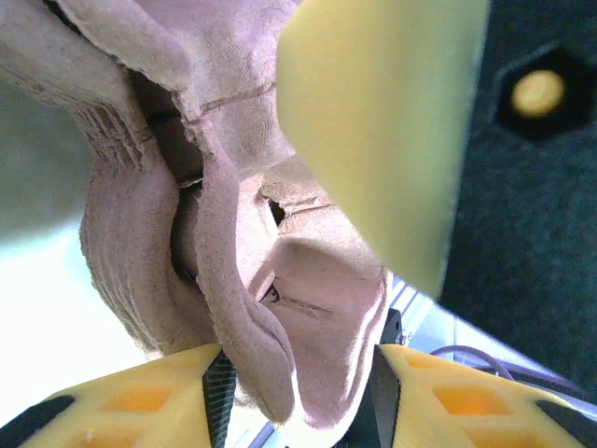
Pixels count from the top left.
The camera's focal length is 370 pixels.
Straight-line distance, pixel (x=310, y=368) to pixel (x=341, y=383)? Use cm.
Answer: 1.2 cm
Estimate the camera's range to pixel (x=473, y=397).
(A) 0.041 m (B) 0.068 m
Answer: (B)
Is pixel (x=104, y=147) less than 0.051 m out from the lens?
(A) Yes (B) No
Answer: (B)
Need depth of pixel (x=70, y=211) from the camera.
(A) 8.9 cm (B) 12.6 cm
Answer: (B)
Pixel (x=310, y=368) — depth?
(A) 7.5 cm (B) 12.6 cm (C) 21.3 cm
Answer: (B)
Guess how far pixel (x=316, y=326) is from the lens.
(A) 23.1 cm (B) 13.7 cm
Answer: (B)
